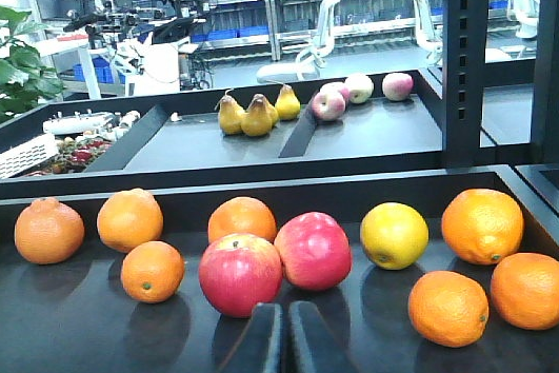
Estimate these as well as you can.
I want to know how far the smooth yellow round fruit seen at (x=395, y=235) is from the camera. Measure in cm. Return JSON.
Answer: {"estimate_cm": 63.2}
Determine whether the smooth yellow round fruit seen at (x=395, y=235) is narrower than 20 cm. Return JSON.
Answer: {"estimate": true}
